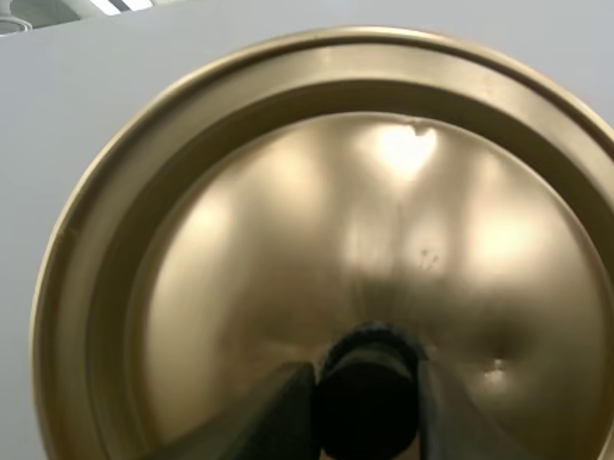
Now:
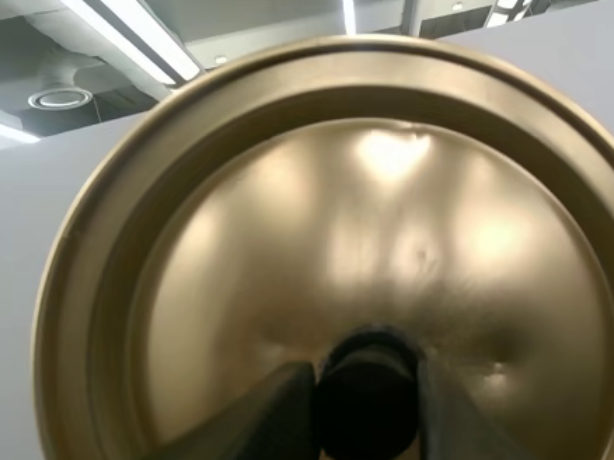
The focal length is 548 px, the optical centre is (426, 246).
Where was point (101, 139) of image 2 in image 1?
[27, 51]
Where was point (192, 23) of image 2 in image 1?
out of view
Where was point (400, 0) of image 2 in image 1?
out of view
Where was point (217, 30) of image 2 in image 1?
out of view
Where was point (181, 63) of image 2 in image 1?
out of view
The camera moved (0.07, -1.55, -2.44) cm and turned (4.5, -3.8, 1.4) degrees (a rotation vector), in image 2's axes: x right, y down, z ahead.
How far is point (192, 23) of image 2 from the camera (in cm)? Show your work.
In image 1: out of view, so can't triangulate
Depth ≈ 325.6 cm
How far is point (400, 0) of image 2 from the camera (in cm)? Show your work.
In image 1: out of view, so can't triangulate
Depth ≈ 342.3 cm
